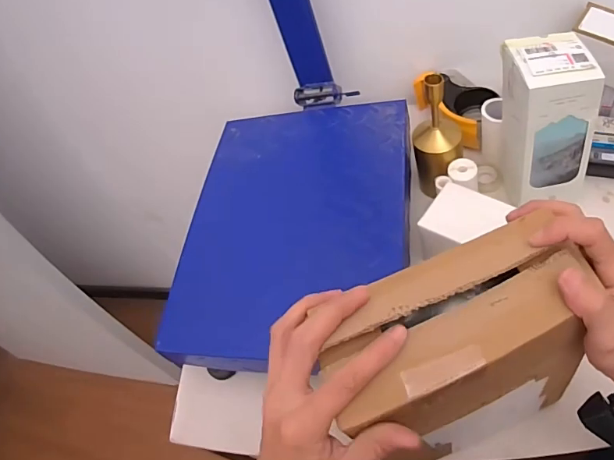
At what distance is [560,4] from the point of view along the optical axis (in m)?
0.64

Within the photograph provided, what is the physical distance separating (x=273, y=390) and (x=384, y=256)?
0.883 feet

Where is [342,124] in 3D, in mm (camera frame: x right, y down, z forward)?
(50, -153, 690)

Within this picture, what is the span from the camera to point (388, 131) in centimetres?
65.3

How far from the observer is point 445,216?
1.838 feet

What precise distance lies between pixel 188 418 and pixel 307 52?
22.11 inches

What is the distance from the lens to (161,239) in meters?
1.42

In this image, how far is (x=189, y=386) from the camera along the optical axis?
23.70 inches

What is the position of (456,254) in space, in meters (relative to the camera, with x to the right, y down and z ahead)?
(0.104, 0.018, 0.326)

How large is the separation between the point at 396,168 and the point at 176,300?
1.076ft

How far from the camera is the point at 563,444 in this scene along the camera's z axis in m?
0.43

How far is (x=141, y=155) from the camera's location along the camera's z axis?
1292 mm

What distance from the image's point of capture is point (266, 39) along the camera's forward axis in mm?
930

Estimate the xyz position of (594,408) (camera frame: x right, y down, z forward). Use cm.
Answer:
(24.2, 16.4, 34.4)

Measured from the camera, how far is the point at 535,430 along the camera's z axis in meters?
0.45
